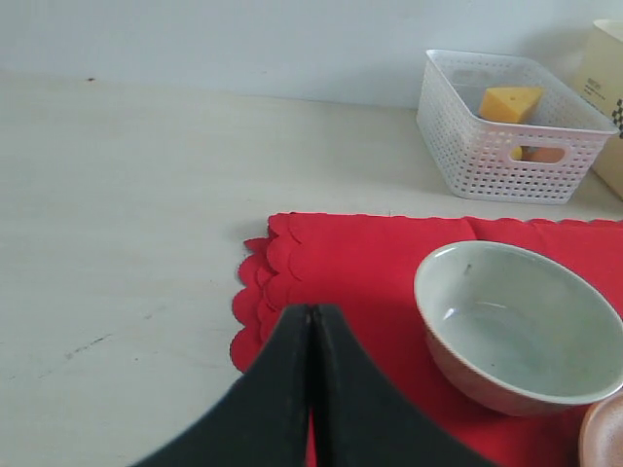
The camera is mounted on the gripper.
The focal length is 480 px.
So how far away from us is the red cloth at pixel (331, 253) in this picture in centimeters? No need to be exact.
39 centimeters.

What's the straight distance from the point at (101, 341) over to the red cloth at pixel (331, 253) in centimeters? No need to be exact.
18 centimeters.

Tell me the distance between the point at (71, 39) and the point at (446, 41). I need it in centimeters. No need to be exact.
48 centimeters.

